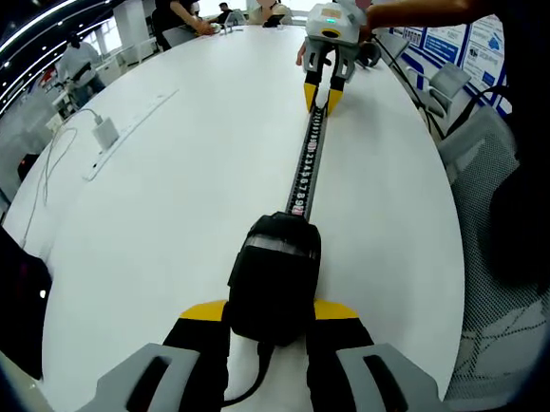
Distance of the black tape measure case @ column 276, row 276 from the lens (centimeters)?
The distance from the camera to the black tape measure case @ column 276, row 276 is 9.1 cm.
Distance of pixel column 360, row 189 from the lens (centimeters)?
The distance from the camera to pixel column 360, row 189 is 23.1 cm.
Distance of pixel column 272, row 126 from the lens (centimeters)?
The distance from the camera to pixel column 272, row 126 is 29.4 cm.
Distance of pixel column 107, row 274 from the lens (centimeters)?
The distance from the camera to pixel column 107, row 274 is 16.5 cm.
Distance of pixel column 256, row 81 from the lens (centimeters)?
The distance from the camera to pixel column 256, row 81 is 40.0 cm.
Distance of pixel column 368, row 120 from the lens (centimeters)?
The distance from the camera to pixel column 368, row 120 is 31.8 cm.
